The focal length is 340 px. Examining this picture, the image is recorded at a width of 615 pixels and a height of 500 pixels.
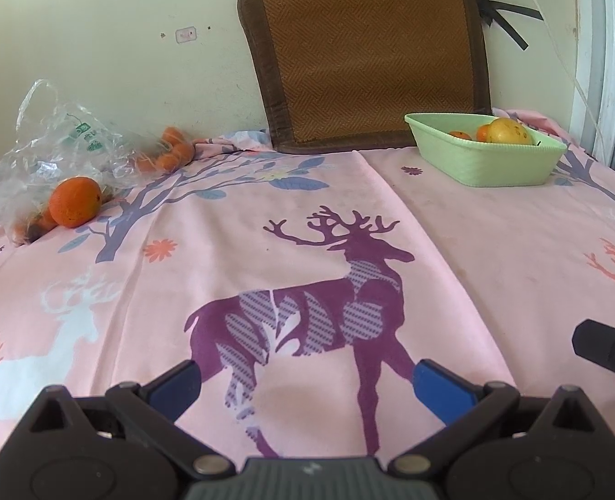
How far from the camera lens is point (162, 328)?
0.664 feet

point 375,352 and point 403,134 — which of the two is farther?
point 403,134

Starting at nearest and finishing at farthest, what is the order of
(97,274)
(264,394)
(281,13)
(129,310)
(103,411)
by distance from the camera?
(103,411)
(264,394)
(129,310)
(97,274)
(281,13)

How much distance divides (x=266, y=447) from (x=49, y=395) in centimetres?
10.1

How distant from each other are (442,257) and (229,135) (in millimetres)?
434

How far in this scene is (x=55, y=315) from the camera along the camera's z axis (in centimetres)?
22.3

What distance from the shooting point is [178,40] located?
446 mm

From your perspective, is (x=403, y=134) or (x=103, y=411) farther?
(x=403, y=134)

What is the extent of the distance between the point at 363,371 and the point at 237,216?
0.654 ft

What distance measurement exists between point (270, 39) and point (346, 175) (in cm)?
27.9

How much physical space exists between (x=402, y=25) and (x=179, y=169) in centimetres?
42.2

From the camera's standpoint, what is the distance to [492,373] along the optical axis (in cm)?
15.1

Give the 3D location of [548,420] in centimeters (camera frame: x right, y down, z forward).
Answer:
(6.0, 4.1, 6.1)

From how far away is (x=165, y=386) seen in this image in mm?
100

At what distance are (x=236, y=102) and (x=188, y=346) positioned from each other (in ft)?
1.49

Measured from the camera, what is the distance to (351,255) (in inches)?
9.63

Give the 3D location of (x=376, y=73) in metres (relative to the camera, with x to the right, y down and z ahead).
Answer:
(0.109, -0.286, 0.487)

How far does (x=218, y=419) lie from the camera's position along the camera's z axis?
0.15 metres

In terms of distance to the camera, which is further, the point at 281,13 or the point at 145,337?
the point at 281,13

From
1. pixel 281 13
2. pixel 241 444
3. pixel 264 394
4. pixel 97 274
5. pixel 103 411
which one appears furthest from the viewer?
pixel 281 13

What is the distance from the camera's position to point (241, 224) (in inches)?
11.89

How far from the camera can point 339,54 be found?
47.2 centimetres

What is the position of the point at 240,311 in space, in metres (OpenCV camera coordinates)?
(-0.043, 0.038, 0.209)
